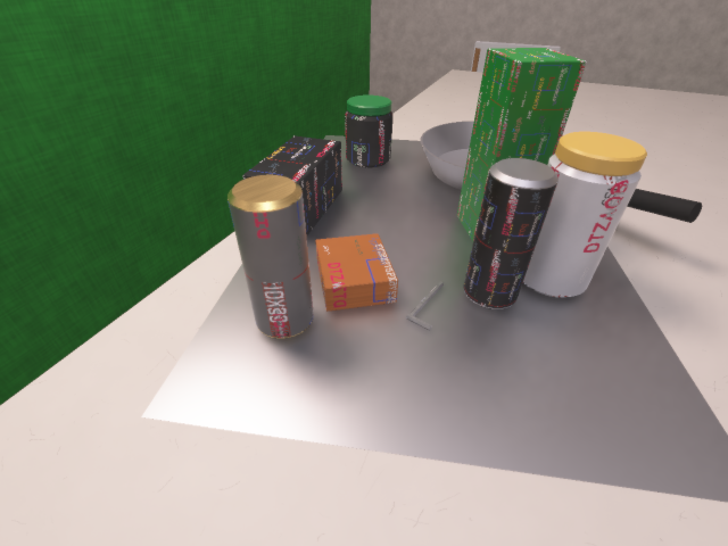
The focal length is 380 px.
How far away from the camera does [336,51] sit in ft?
3.843

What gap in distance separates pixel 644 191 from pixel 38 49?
0.769 meters

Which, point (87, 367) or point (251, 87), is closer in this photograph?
point (87, 367)

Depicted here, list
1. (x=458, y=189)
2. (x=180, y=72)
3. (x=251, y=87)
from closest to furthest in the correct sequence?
(x=458, y=189) → (x=180, y=72) → (x=251, y=87)

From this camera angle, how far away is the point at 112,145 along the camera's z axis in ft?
2.035

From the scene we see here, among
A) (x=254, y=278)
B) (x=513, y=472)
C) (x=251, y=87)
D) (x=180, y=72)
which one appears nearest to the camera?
(x=513, y=472)

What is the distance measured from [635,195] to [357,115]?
38.7 centimetres

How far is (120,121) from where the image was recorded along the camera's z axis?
2.040 ft

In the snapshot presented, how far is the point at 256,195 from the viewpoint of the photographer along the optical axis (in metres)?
0.268

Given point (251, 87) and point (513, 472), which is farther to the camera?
point (251, 87)

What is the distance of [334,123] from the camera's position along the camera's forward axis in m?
1.283

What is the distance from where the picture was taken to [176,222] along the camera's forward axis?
2.566 ft

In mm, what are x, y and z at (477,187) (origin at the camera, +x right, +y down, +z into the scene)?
(131, -99, 444)

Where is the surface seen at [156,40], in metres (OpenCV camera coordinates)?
(-0.347, -0.389, 0.642)

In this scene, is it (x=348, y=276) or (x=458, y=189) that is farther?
(x=458, y=189)

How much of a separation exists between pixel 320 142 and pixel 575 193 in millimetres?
327

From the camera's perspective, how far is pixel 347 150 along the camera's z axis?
640 mm

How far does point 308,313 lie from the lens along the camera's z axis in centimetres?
34.0

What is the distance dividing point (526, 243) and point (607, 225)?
77mm

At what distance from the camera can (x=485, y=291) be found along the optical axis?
0.361m

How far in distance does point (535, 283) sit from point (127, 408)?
0.373 metres

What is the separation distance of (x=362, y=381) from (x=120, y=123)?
0.603 metres

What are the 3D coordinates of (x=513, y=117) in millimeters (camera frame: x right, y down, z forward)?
(144, -149, 369)
